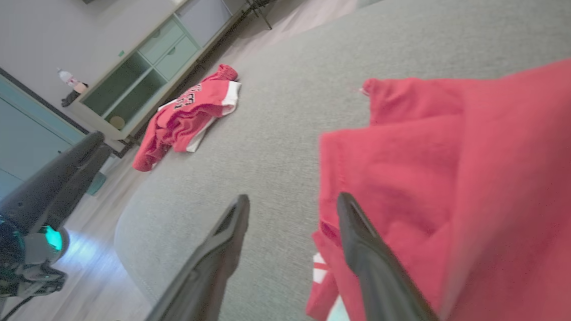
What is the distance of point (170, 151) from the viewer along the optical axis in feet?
1.434

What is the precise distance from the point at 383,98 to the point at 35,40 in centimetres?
249.9

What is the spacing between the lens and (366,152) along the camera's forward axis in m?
0.123

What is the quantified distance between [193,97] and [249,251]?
0.302m

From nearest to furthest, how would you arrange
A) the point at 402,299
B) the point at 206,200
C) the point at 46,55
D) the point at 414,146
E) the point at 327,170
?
1. the point at 402,299
2. the point at 414,146
3. the point at 327,170
4. the point at 206,200
5. the point at 46,55

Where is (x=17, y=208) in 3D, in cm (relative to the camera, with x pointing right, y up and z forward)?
(-16.8, -3.0, 14.8)

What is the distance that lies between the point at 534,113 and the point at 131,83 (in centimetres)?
242.5

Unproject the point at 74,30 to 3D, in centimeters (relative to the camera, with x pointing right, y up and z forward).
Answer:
(-155.4, 95.9, 185.3)

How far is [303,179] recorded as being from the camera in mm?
198

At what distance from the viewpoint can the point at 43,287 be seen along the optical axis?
0.519 ft

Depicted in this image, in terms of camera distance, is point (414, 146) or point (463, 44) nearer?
point (414, 146)

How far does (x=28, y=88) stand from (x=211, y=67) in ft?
4.324

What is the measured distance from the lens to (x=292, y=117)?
0.260 metres

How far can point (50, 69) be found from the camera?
69.59 inches

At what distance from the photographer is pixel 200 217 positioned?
25.8cm

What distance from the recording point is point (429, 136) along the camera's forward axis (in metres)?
0.107

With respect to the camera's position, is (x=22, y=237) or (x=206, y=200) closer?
(x=22, y=237)

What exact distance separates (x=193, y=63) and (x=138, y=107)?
0.589 metres

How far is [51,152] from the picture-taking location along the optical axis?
182.0 centimetres

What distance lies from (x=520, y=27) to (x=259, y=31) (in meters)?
2.306

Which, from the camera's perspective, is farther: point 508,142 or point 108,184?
point 108,184

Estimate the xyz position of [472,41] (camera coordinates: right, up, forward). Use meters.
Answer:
(0.139, 0.089, 0.184)

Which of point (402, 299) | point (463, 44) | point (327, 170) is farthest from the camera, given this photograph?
point (463, 44)
